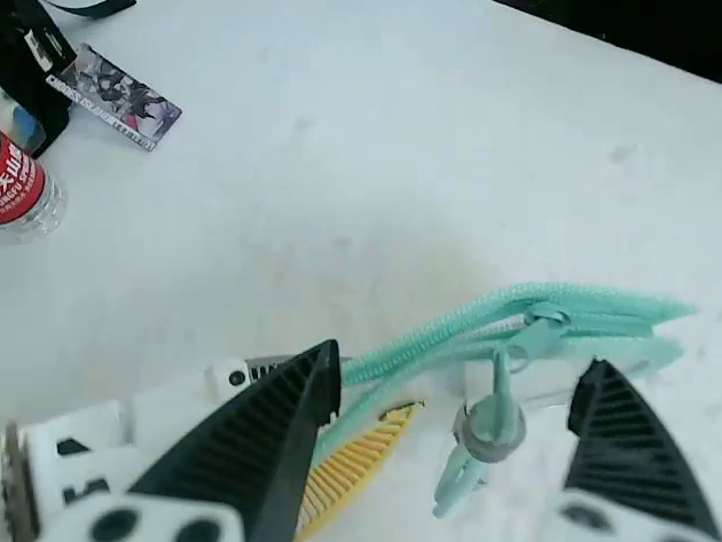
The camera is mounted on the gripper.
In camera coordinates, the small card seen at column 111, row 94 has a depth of 17.7 in.
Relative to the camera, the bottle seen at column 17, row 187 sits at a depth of 15.2 in.
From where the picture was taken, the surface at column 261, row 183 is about 16.5 in away.
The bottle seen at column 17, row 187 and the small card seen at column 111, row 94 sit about 4.6 in from each other.
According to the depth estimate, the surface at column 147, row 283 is 15.8 in from the camera.
